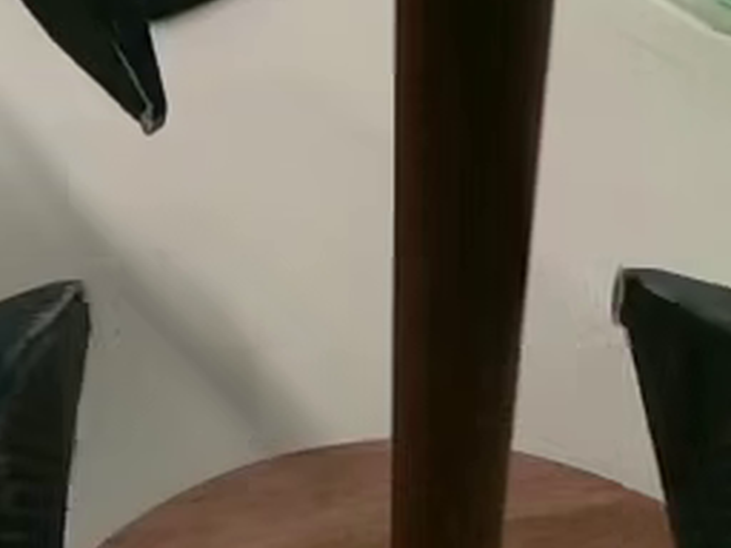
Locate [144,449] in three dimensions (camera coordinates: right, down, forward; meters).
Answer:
(-0.046, 0.036, 0.232)

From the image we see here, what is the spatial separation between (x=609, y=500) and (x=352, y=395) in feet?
0.205

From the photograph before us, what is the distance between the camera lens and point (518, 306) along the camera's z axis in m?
0.099

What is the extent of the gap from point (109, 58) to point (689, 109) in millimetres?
231

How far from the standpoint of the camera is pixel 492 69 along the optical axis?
0.084 metres

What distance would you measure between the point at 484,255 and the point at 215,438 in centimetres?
15.3

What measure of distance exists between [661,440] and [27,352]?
0.056 meters

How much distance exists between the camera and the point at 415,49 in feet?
0.278

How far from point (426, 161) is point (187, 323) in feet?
0.609

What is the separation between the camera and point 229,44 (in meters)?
0.387

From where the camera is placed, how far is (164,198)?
31.0cm

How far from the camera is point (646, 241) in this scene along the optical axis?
29.5 cm

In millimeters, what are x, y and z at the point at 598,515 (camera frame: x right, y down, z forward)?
(40, 42, 204)

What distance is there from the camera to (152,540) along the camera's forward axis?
0.197 metres

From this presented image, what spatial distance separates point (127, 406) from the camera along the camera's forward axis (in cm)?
24.3

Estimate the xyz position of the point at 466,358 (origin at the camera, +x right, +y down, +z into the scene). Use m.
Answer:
(0.009, 0.007, 0.100)

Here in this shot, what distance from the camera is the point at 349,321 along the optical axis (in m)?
0.269
